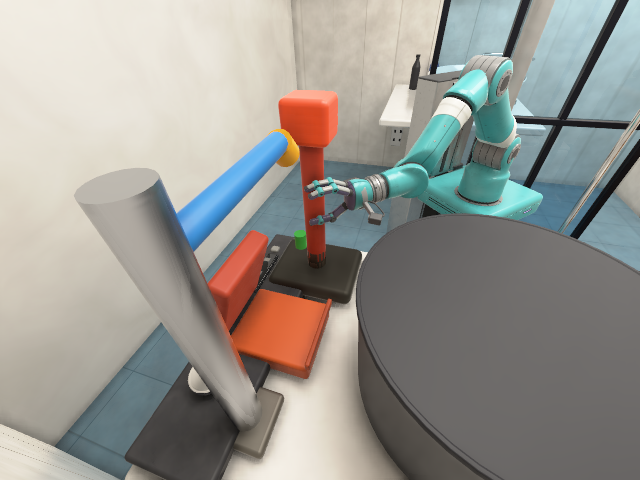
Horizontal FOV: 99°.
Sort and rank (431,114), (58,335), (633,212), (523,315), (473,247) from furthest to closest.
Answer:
(633,212)
(58,335)
(431,114)
(473,247)
(523,315)

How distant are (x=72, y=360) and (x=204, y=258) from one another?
882mm

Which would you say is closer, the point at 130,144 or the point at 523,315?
the point at 523,315

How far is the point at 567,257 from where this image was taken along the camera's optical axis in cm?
44.5

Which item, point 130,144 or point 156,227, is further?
point 130,144

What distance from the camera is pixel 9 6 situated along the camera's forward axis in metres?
0.836

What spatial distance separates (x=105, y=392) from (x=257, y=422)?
1.372m

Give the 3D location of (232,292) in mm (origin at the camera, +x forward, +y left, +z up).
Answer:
(443, 142, -85)

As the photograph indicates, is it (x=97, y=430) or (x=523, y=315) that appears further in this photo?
(x=97, y=430)

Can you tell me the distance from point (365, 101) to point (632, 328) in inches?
115.03

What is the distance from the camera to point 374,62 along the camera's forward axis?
2589mm

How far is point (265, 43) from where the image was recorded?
7.257 feet

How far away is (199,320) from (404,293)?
0.904 feet

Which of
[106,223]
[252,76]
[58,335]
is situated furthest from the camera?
[252,76]

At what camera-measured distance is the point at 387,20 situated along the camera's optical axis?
2.370 m

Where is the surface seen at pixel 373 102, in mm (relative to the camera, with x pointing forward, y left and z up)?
(2806, -551, 1416)

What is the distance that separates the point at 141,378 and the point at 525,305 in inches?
66.34

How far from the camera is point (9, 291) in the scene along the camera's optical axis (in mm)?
950

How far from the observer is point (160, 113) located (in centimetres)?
140.0

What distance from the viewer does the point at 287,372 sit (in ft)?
1.768

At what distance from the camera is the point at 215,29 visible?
1.665 meters

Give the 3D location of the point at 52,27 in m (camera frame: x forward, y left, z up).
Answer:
(0.940, 0.923, 0.734)

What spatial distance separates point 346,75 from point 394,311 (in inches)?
115.46
